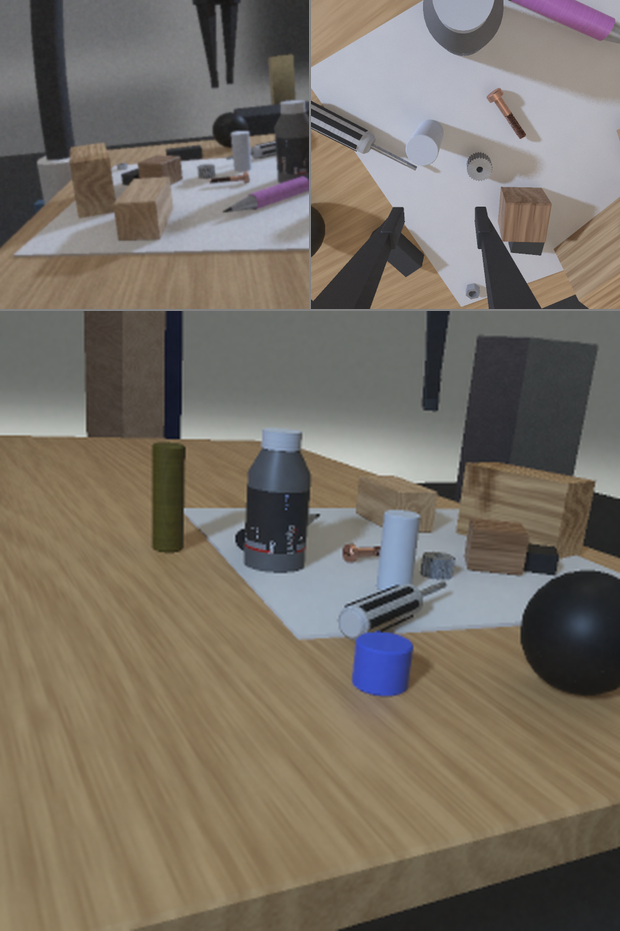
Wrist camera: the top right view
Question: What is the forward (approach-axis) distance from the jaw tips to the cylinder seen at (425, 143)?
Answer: Something like 2.8 inches.

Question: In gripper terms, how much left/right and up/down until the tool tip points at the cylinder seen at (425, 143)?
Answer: Move 0.6 inches left and 0.8 inches up to align with the cylinder seen at (425, 143).

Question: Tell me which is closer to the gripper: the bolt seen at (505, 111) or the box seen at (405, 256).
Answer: closer: the bolt

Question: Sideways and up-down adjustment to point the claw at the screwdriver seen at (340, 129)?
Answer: Just 3.8 inches left and 0.9 inches up.

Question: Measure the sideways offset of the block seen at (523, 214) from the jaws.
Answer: 2.9 inches right, roughly.

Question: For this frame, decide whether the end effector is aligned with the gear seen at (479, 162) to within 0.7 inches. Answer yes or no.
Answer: no

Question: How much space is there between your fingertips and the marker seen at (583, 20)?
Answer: The marker seen at (583, 20) is 7.4 inches away.

